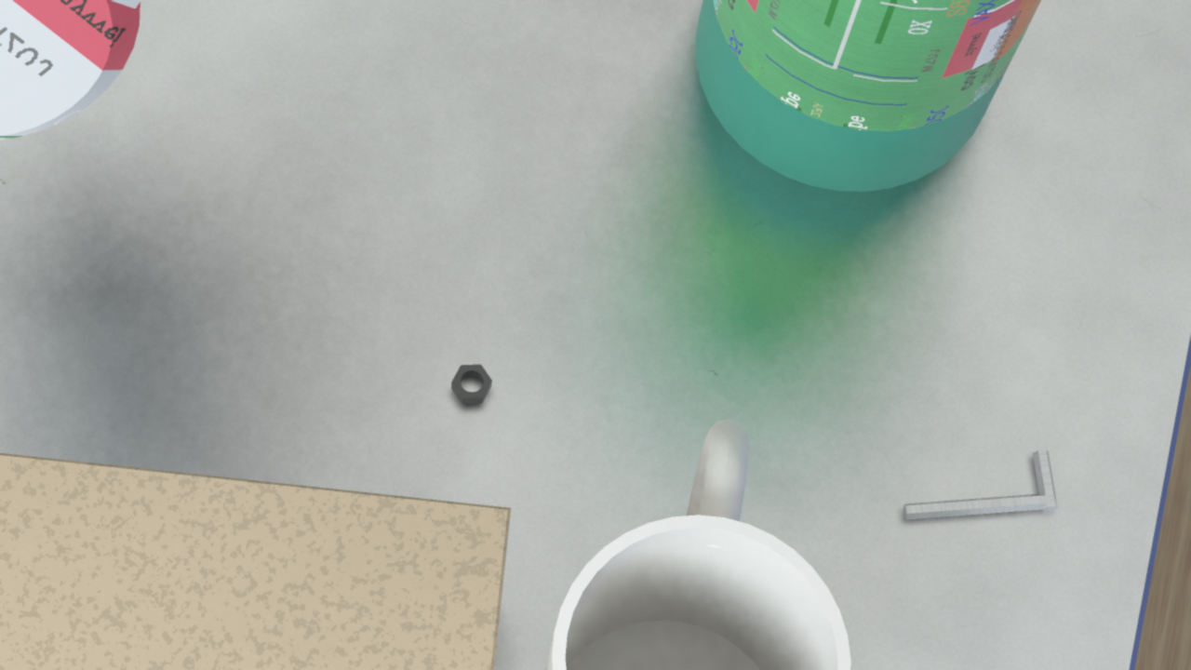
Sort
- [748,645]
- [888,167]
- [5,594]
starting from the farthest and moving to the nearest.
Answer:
[888,167]
[748,645]
[5,594]

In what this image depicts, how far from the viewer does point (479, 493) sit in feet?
2.279

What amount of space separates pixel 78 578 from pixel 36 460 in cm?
3.1

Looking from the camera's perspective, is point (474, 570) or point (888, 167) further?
point (888, 167)

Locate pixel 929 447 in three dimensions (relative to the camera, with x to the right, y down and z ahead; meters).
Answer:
(0.092, 0.031, 0.709)

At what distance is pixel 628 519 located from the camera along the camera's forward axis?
2.281 ft

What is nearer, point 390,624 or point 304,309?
point 390,624

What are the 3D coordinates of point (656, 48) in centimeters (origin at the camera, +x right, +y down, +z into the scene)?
(1.8, -8.3, 74.7)

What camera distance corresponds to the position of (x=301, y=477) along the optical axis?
0.693 m

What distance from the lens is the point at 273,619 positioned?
0.597 metres

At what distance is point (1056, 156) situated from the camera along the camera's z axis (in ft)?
2.442

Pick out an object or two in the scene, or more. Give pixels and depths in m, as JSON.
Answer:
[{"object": "nut", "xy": [475, 373], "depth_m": 0.703}]

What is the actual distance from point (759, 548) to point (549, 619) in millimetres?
96

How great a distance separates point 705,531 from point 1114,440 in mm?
161

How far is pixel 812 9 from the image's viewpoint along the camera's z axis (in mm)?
650

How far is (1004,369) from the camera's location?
71.9cm

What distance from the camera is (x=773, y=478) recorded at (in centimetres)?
70.3

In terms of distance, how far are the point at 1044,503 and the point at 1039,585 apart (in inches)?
0.88
